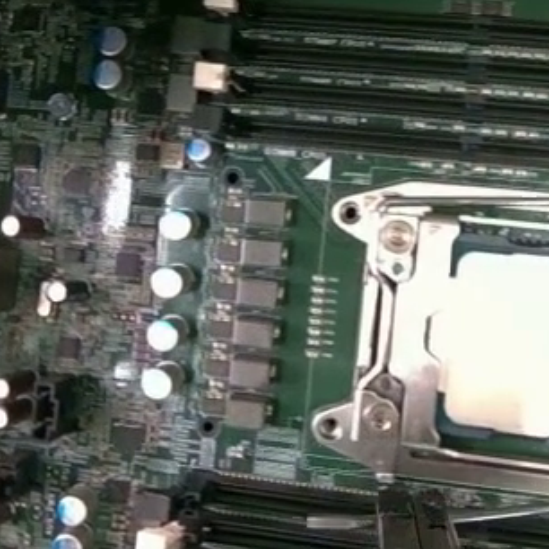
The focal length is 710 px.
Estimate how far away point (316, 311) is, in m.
0.188
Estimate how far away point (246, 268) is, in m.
0.189
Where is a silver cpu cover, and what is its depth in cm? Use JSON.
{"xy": [496, 331], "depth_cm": 17.5}
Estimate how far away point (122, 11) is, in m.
0.197
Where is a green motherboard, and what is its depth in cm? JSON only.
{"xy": [81, 142], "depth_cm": 19.7}
